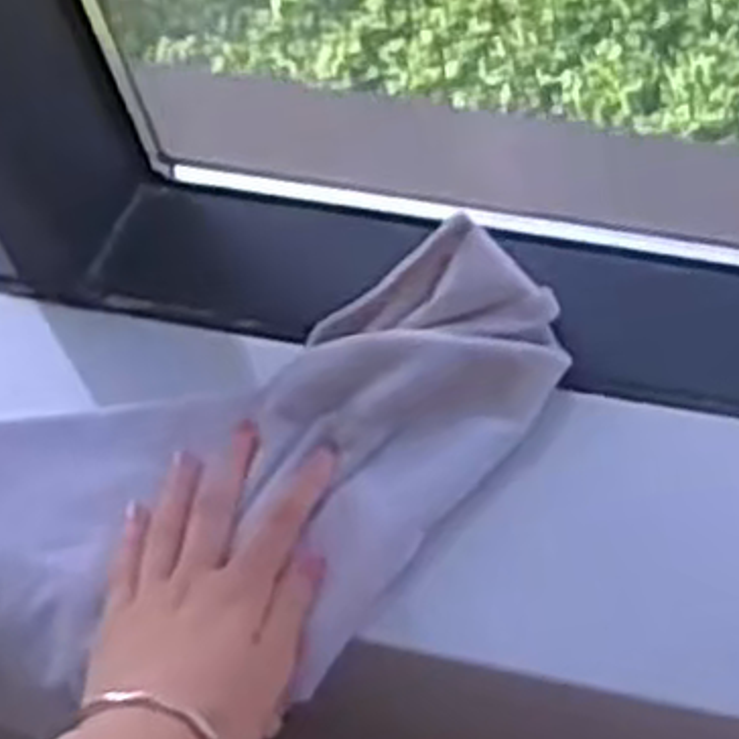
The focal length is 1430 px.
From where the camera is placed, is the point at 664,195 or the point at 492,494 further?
the point at 664,195

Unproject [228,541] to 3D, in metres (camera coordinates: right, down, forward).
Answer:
(-0.059, 0.073, 0.621)

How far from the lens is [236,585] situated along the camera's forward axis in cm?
59.2

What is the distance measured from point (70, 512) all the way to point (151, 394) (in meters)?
0.18

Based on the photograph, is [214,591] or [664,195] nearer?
[214,591]

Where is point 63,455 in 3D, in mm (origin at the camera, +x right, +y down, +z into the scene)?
(-138, 39, 679)

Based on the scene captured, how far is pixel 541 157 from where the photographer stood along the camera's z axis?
731 millimetres

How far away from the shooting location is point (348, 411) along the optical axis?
0.65 meters

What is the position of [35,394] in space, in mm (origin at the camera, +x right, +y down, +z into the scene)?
(-178, 14, 802)

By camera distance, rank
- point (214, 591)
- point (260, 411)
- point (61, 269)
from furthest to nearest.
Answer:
1. point (61, 269)
2. point (260, 411)
3. point (214, 591)

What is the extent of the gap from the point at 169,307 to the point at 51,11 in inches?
6.20

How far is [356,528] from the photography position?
2.043 feet

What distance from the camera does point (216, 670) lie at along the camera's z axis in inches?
22.03

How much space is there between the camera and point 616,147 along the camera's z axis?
72.3cm

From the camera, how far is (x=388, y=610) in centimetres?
61.7

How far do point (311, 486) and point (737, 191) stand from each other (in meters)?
0.27

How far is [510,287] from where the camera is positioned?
25.79 inches

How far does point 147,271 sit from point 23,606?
0.19 m

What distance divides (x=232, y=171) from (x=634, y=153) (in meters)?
0.21

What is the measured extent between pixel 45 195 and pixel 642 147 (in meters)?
0.30

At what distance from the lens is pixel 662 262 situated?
0.69 meters

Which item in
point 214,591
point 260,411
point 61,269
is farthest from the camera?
point 61,269
